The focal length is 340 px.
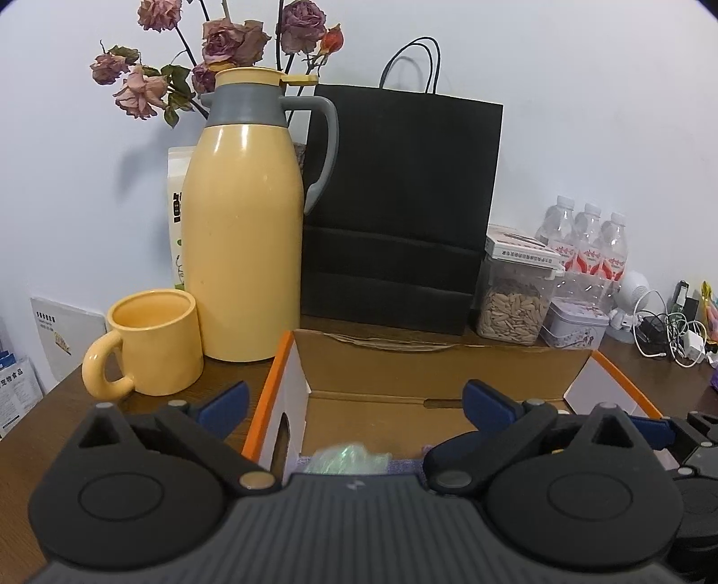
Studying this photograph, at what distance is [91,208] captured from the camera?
586 millimetres

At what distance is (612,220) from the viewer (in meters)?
0.470

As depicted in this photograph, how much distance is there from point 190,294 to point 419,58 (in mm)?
488

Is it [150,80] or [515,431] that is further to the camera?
[150,80]

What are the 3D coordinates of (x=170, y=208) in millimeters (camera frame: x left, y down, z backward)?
(245, -121, -381)

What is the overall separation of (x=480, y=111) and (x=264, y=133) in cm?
26.9

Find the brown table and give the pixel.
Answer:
(41, 431)

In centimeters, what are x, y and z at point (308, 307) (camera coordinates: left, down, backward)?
(7.1, 1.1, -48.8)

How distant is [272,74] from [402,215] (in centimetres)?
24.4

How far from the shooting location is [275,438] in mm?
192

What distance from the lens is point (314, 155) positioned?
0.420 metres

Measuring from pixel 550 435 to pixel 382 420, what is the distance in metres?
0.229

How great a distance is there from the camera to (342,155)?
1.367 ft

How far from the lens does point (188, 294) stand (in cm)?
32.0

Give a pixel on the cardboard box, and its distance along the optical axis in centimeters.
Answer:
(404,355), 30.1 centimeters

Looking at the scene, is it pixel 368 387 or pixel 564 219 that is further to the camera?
pixel 564 219

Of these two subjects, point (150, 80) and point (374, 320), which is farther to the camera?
point (374, 320)

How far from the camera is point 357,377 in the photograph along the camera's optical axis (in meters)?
0.309

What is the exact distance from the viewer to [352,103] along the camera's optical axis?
0.392 meters

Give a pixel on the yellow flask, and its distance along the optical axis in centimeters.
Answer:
(242, 243), 31.0 centimeters

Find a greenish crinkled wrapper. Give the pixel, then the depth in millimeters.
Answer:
(350, 456), 182 millimeters

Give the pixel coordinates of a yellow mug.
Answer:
(153,344)
